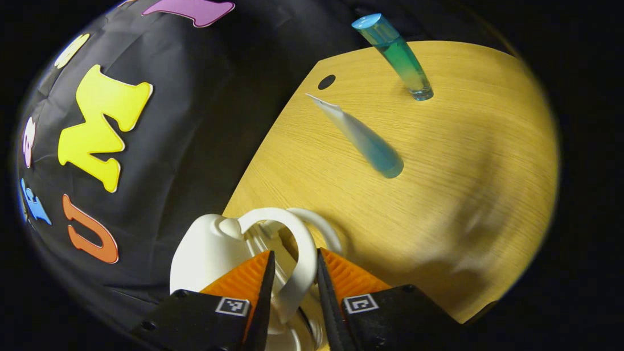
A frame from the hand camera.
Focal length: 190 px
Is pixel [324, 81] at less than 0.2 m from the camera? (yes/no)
No.
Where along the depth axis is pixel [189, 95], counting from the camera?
0.350 m.
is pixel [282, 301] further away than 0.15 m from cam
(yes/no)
No.
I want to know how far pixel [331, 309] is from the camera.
0.065 m.
